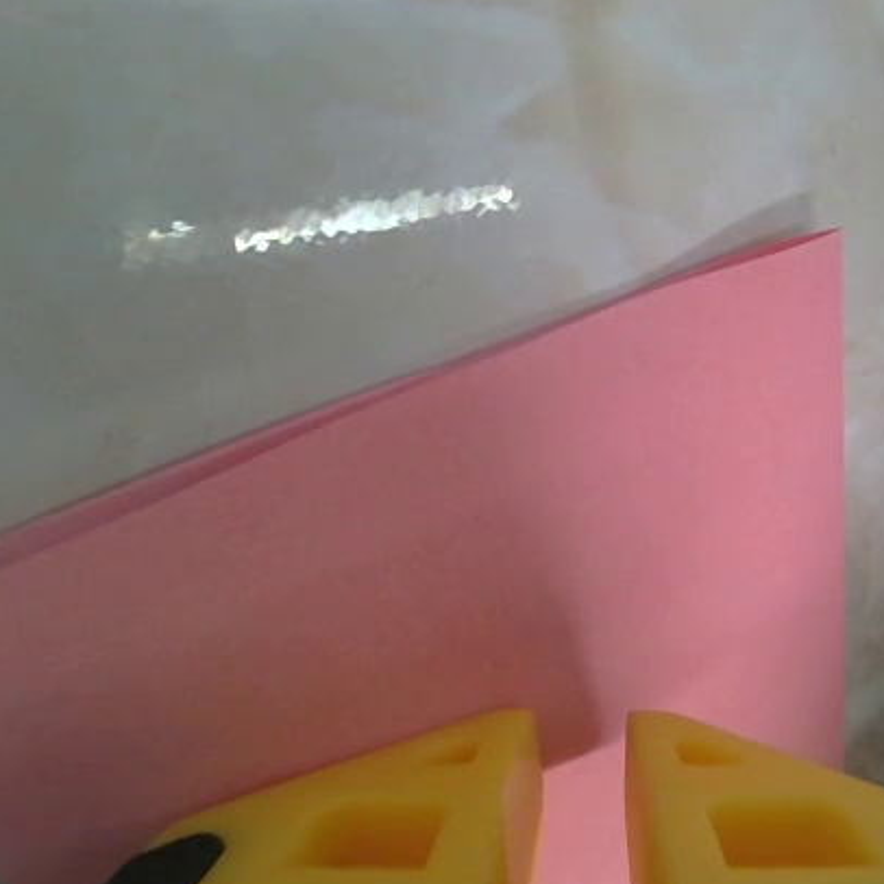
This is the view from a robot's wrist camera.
In end-effector terms, how much left/right and up/down until the tool tip points at the pink paper sheet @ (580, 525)?
A: 0.0 cm right; 2.5 cm down B: 0.0 cm right; 2.5 cm up
Answer: B
Along the viewing direction, how far away is the pink paper sheet?
A: 6.1 cm B: 8.9 cm
Answer: B
